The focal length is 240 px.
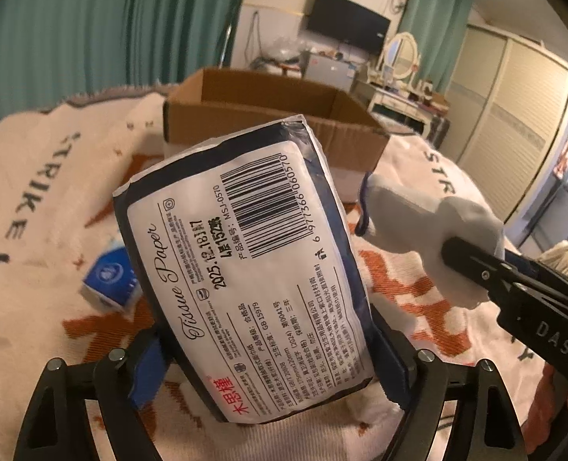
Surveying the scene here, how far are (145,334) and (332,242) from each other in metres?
0.078

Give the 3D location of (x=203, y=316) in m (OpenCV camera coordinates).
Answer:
(-0.026, 0.028, 0.072)

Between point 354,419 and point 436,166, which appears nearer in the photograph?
point 354,419

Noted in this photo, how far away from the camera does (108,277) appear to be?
153mm

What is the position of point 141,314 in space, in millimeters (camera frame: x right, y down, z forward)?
(-112, 66, 160)

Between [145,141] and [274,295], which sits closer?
[274,295]

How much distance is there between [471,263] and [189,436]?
0.193m

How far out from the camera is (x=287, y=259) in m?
0.076

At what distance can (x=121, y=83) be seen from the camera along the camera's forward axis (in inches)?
54.29

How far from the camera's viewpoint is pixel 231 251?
0.241 ft

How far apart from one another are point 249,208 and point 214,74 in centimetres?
32.7

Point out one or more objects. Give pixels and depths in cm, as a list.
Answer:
- navy-and-white tissue paper pack (249, 259): 7.4 cm
- small blue tissue packet (111, 279): 15.2 cm

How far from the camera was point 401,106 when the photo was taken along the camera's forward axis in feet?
5.735

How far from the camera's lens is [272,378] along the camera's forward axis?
0.244ft

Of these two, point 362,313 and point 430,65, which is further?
point 430,65

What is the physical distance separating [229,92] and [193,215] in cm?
32.3

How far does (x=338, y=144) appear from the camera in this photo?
212 millimetres

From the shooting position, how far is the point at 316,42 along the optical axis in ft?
5.288
